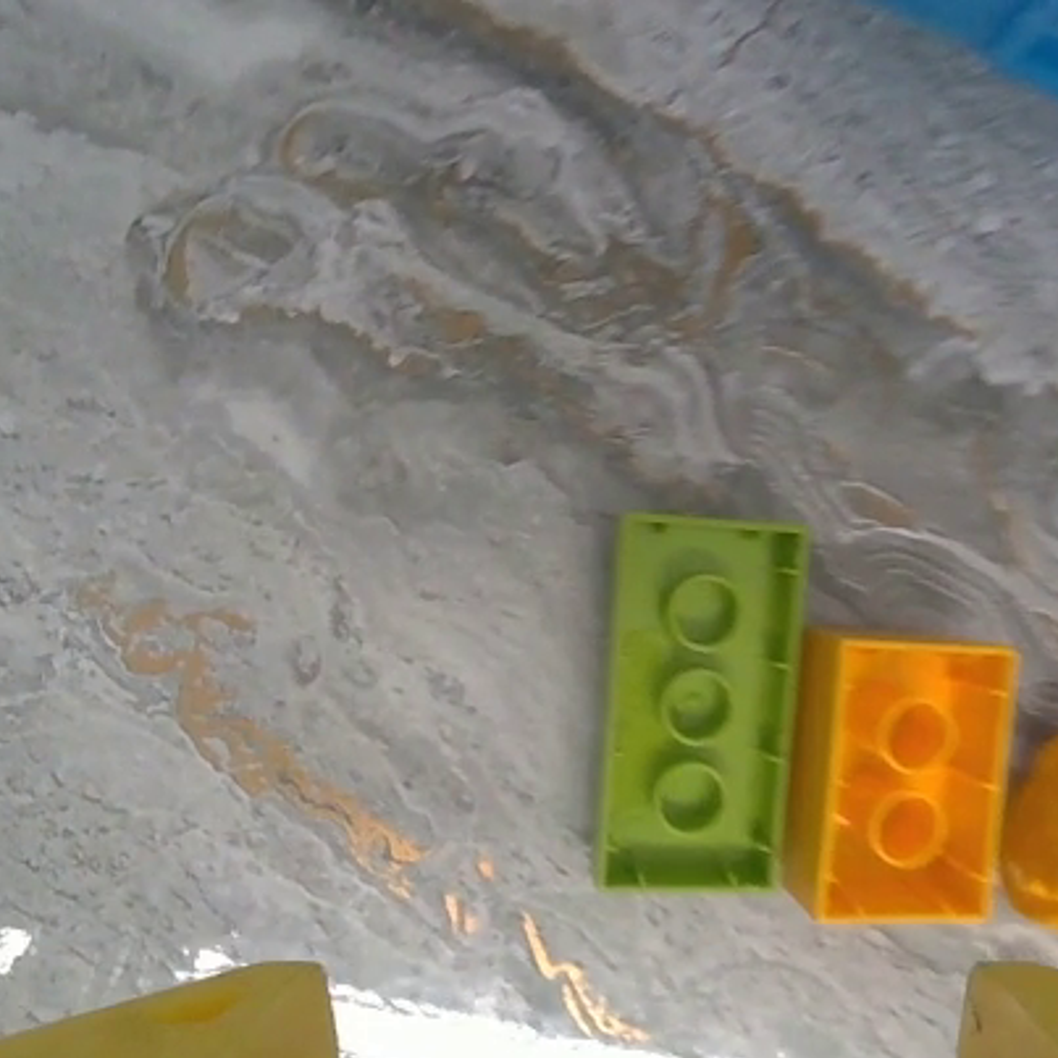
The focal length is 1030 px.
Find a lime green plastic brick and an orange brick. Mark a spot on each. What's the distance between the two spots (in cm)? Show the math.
Lime green plastic brick: at (710, 592), depth: about 17.4 cm
Orange brick: at (901, 733), depth: about 17.1 cm
Offset across the image: about 4.0 cm
Depth offset = 17.4 - 17.1 = 0.3 cm
Total distance = sqrt(offset across the image^2 + depth offset^2) = sqrt(4.0^2 + 0.3^2) = 4.0 cm
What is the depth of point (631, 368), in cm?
17.8
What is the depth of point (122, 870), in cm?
17.1
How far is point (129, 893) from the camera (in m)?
0.17
